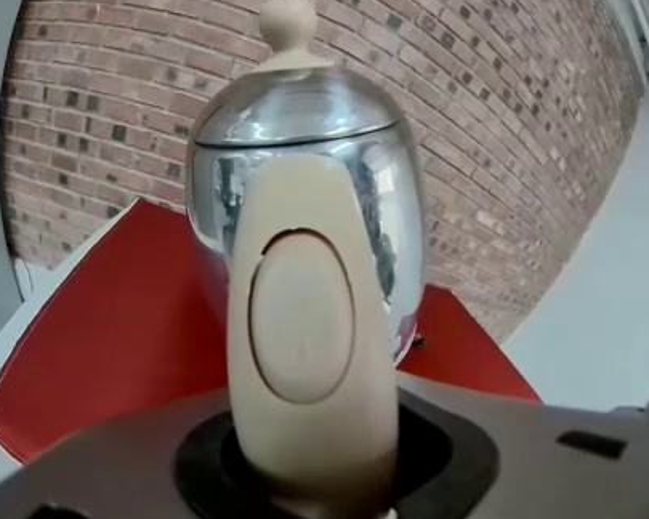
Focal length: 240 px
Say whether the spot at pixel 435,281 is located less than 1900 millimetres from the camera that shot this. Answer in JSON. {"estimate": true}
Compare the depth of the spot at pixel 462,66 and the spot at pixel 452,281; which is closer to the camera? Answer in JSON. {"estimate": "spot at pixel 462,66"}
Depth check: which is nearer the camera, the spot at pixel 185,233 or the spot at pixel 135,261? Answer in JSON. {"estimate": "spot at pixel 135,261"}
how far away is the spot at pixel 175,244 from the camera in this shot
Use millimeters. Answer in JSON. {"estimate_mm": 502}
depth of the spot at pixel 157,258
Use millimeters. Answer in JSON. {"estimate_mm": 439}
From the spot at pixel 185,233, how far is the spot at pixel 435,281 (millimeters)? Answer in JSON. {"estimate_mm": 924}
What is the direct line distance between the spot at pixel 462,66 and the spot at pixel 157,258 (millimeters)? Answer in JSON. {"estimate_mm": 950}
